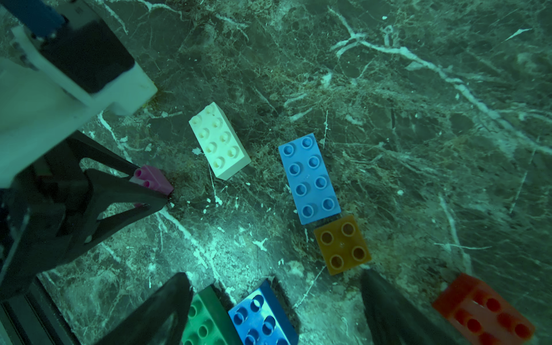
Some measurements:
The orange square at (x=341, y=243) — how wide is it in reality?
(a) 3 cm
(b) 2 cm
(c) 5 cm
a

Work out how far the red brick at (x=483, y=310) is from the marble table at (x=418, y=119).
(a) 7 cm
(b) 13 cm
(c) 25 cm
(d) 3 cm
b

